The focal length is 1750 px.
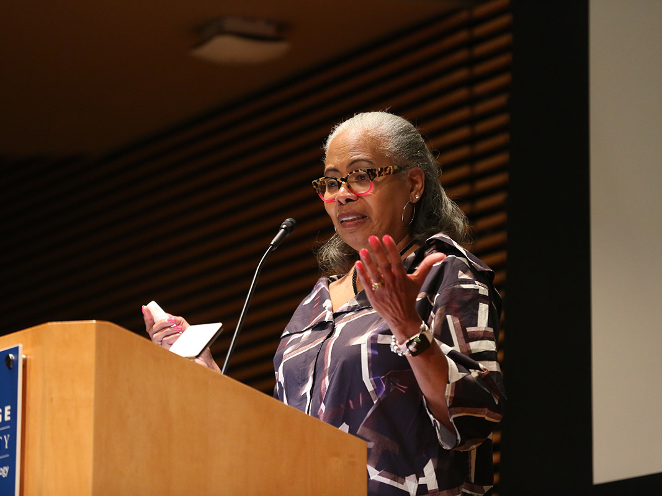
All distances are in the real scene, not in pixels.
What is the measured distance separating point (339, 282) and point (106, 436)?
244 centimetres

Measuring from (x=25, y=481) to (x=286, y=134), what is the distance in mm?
8565

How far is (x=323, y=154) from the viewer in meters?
10.2

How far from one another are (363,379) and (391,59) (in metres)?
6.08

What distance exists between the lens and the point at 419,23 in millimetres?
9427

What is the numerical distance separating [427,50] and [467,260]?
543 cm

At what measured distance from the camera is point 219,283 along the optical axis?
11.5 metres

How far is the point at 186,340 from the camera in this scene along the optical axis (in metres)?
3.44

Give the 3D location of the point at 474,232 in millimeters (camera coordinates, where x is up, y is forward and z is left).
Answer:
(55, 6337, -520)

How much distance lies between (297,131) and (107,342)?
8445 millimetres

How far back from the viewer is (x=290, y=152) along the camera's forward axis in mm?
10897

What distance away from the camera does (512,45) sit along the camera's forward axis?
8.23 meters

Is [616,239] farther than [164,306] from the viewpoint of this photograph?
No

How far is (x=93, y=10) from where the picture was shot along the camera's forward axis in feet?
30.6

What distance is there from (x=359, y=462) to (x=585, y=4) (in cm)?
474

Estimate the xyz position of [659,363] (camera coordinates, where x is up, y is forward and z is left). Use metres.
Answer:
(-0.44, 6.62, -1.24)

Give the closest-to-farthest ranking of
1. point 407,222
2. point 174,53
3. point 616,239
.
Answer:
point 407,222 < point 616,239 < point 174,53

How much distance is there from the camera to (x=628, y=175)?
6.98 metres

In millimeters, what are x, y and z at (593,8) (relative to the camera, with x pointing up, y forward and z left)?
(999, 7307, -1097)

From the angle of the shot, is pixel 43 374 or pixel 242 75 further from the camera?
pixel 242 75

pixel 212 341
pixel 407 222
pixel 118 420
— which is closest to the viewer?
pixel 118 420

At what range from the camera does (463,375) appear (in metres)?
3.43
